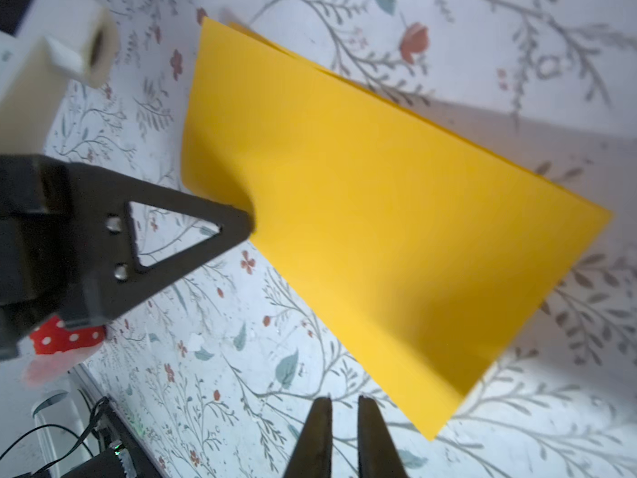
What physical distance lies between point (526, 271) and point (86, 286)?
17.1 centimetres

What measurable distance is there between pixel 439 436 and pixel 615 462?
0.06m

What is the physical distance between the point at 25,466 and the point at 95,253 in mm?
635

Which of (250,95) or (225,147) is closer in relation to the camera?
(250,95)

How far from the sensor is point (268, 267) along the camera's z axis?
182 mm

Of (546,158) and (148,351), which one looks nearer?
(546,158)

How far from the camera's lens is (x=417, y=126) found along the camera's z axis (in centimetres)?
11.0

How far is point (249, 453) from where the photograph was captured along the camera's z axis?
0.744 ft

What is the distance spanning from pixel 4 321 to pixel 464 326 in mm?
156

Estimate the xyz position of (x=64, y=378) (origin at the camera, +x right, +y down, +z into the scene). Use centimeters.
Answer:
(-43.6, 22.8, 56.7)

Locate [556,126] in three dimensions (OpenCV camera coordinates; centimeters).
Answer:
(7.1, -3.1, 8.4)

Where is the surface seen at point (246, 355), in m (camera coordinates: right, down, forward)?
(-0.048, 0.074, 0.210)

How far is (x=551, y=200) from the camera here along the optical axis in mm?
85

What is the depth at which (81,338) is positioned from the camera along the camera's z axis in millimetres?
378

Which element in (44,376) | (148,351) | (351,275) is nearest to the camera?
(351,275)

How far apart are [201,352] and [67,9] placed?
21.0 cm

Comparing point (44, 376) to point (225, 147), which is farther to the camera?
point (44, 376)

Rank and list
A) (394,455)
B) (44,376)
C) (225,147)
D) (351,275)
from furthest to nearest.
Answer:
(44,376), (225,147), (351,275), (394,455)

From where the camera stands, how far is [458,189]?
3.99 inches

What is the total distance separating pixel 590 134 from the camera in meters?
0.08

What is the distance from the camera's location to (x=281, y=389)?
0.622 feet

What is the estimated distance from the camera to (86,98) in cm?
33.8

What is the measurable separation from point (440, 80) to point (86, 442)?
0.61m
